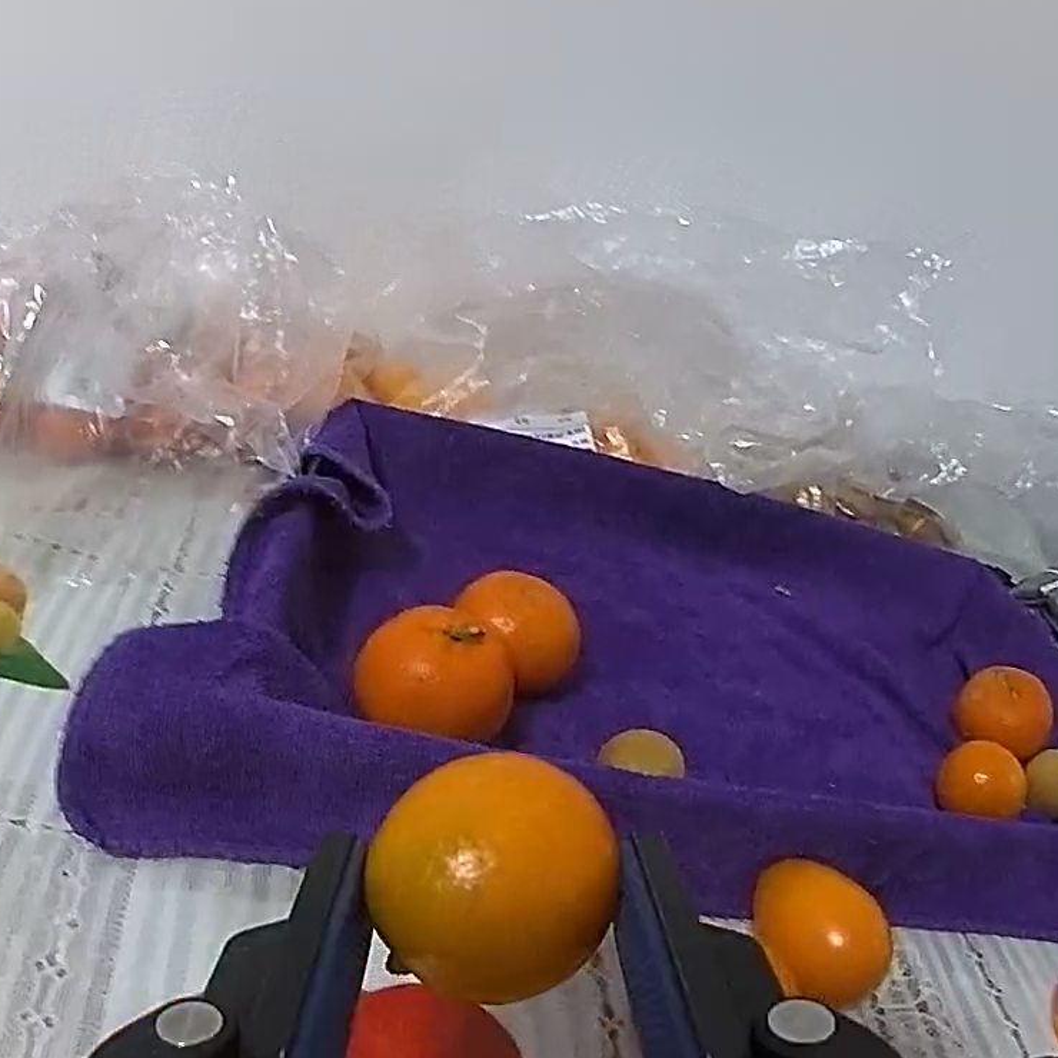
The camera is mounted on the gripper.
Asked to hand over the right-hand one of the two as seen in the picture, which would you give, the small brown-green round fruit near (1057, 774) or the round orange fruit near (532, 618)?
Answer: The small brown-green round fruit.
Would you need to add to the small brown-green round fruit near (1057, 774)'s x-coordinate to reach the centre's x?
Answer: No.
First claim: the large orange near (492, 864) is not nearer the camera than the round orange fruit near (532, 618). Second claim: the round orange fruit near (532, 618) is not nearer the camera than the large orange near (492, 864). Which is mistaken, the second claim or the first claim?
Answer: The first claim.
Compared with the large orange near (492, 864), does the round orange fruit near (532, 618) need the focus ring turned more toward infinity?
Answer: Yes.
